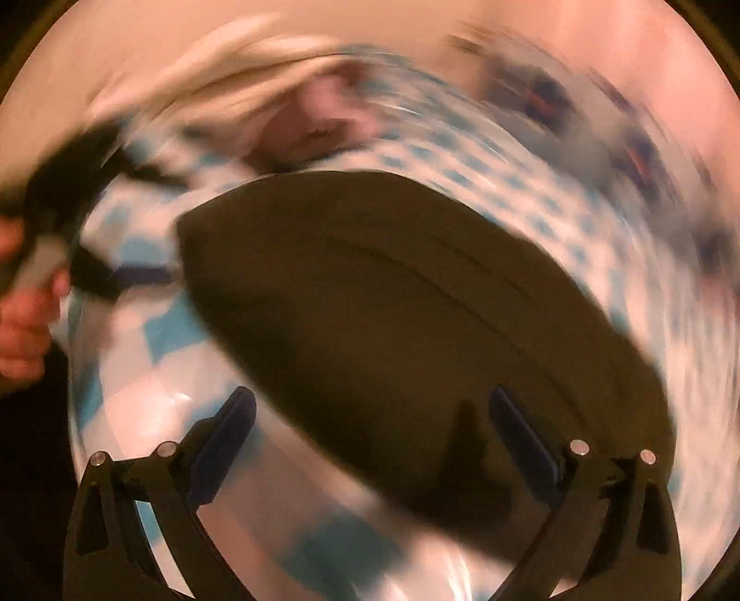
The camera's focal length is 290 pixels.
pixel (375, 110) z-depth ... 591mm
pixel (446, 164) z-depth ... 624mm
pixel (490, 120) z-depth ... 646mm
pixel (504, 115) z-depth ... 740mm
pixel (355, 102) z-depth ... 561mm
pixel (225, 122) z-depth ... 359mm
